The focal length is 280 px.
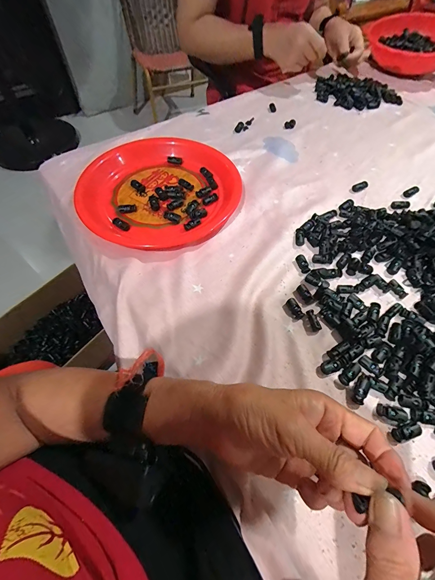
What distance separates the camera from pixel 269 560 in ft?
0.84

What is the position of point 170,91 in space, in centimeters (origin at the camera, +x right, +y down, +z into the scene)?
(-25.7, -107.2, 149.5)

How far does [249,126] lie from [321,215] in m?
0.28

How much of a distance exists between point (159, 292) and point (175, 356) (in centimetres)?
9.1

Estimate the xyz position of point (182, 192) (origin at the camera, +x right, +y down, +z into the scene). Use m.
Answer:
(-0.058, -0.162, 0.456)

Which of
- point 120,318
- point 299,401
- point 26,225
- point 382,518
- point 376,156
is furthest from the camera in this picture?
point 26,225

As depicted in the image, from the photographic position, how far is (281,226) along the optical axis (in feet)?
1.40

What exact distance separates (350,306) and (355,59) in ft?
2.20

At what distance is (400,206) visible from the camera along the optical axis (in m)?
0.45

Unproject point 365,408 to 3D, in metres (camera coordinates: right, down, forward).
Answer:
(0.159, 0.127, 0.296)

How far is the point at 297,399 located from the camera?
0.21 metres

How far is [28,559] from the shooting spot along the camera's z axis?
6.49 inches

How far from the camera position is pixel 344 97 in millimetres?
623

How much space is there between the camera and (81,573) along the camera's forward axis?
19.1cm

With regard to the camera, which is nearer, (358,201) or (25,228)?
(358,201)

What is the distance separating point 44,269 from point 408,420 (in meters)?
1.56

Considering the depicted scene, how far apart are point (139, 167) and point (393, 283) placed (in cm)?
45.0

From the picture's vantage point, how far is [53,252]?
1.30 metres

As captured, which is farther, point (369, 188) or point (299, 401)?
point (369, 188)

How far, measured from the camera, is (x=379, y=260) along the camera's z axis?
0.40m

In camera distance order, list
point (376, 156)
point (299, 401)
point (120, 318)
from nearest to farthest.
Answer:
point (299, 401) → point (120, 318) → point (376, 156)

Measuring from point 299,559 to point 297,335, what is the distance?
0.671ft
